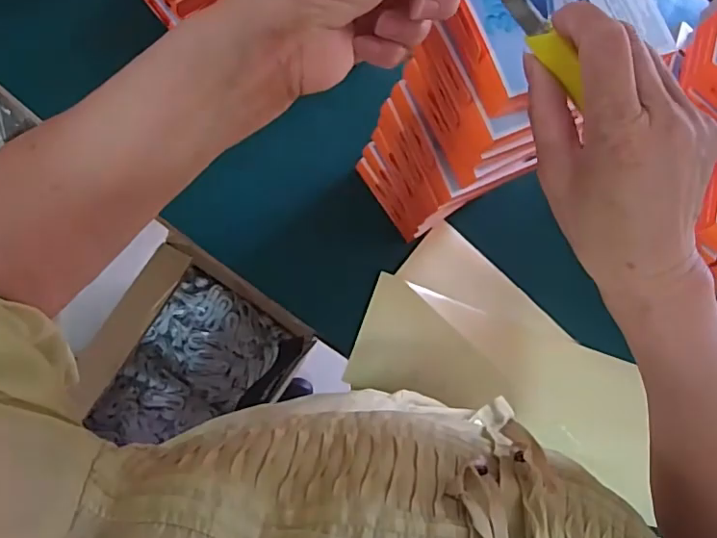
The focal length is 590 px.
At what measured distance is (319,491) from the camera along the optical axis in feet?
0.738

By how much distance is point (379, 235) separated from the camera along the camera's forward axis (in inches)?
22.74

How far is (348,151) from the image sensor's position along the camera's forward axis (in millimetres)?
583

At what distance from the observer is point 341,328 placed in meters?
0.575

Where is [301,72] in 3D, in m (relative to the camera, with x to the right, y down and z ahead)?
(-0.023, -0.077, 0.223)

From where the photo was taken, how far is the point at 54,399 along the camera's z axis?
210 millimetres

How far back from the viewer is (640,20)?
29.1 centimetres

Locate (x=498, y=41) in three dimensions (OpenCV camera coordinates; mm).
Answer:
(72, -113, 275)

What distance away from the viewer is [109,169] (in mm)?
223

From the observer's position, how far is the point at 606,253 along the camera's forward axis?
23.3 centimetres

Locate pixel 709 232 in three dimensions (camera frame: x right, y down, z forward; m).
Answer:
(0.378, -0.029, 0.555)

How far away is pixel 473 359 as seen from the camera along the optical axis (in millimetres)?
587
